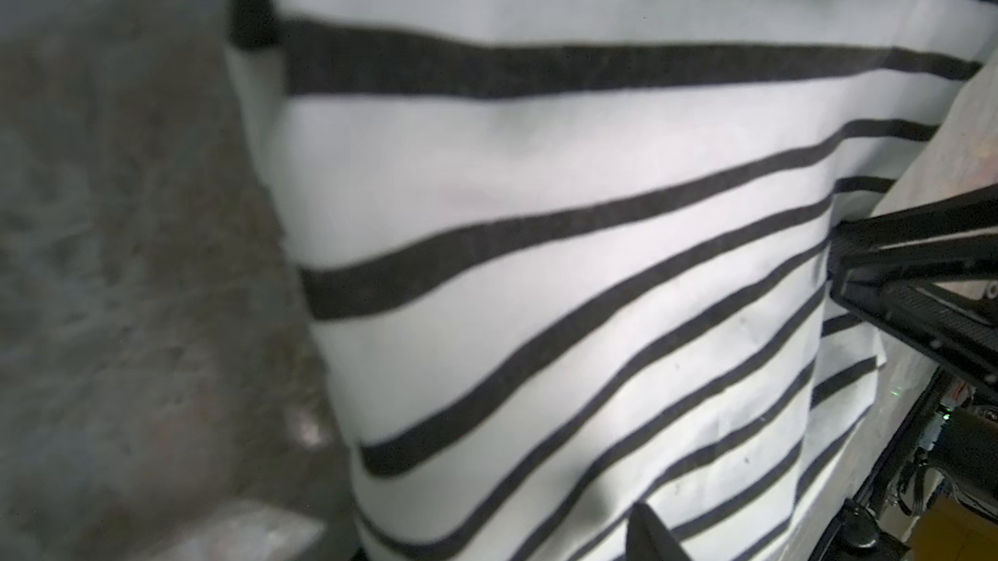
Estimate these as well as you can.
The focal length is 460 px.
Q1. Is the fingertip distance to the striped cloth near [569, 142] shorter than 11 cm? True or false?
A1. true

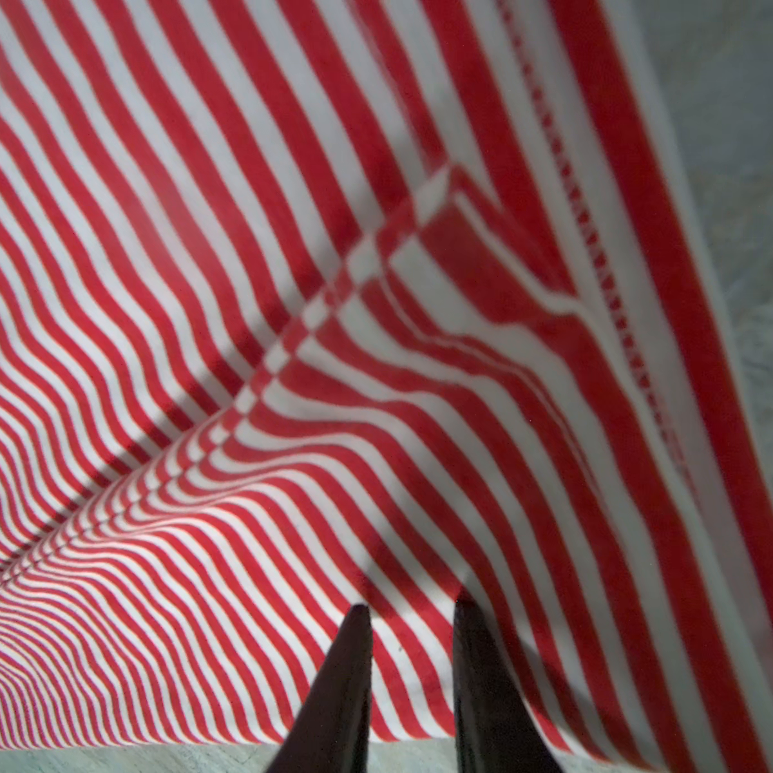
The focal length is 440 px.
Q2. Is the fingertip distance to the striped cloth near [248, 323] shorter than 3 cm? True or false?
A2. false

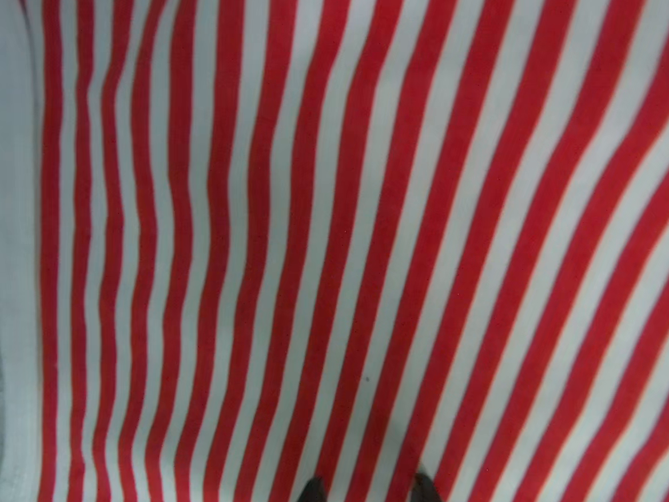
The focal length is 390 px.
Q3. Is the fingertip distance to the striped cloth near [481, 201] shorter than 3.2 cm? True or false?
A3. false

